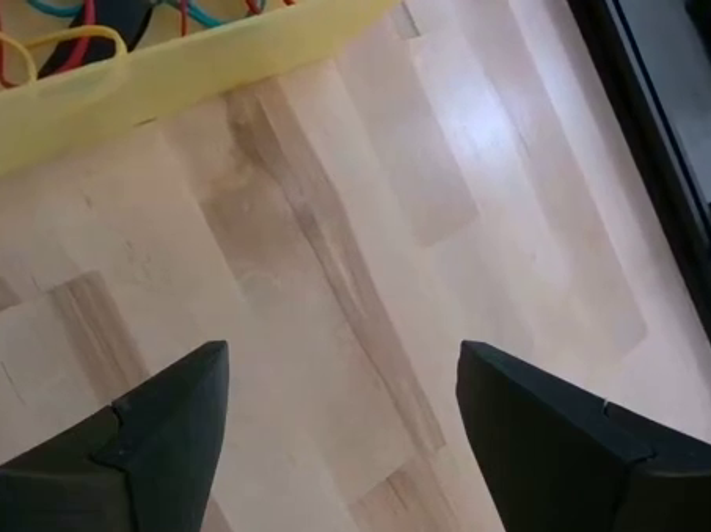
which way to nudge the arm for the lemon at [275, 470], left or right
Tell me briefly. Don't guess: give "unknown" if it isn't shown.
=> unknown
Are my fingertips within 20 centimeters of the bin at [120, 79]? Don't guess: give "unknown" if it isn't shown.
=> yep
